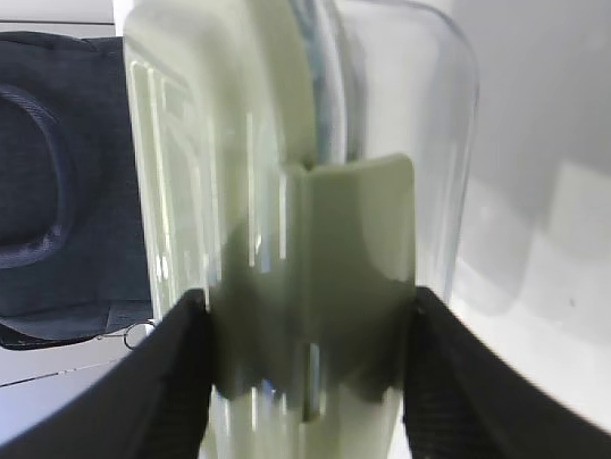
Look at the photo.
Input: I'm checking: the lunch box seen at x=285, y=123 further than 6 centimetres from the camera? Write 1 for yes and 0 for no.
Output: 1
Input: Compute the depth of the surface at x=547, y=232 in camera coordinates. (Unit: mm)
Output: The depth is 150 millimetres.
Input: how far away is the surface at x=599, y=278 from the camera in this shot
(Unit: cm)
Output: Around 13.9 centimetres.
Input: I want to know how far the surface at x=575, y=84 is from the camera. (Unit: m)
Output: The camera is 0.135 metres from the surface at x=575, y=84.
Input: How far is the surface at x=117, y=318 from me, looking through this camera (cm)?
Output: The camera is 44.9 centimetres from the surface at x=117, y=318.
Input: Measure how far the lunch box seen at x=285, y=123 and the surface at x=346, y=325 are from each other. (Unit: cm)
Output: Somewhere around 3.6 centimetres.
